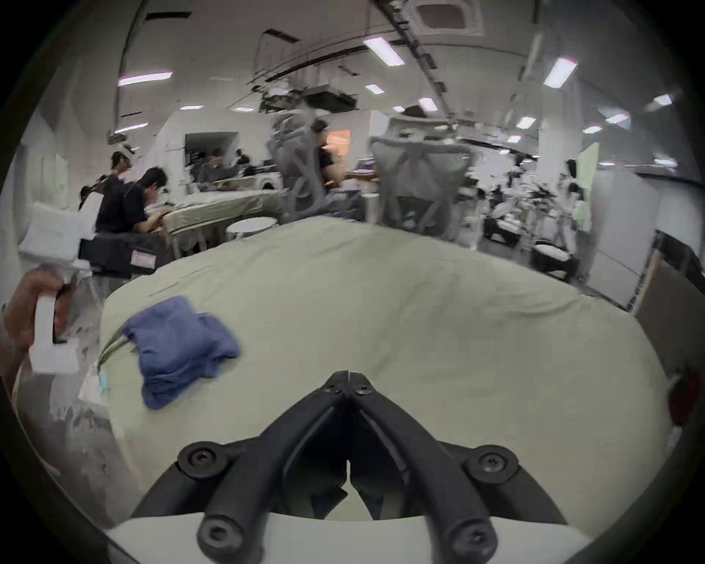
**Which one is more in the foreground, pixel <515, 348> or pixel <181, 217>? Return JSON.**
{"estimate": "pixel <515, 348>"}

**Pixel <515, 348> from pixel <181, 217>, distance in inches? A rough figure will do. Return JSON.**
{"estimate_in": 72}

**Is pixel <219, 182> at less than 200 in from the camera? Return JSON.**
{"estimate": true}

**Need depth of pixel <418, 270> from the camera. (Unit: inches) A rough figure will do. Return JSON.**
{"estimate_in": 24}

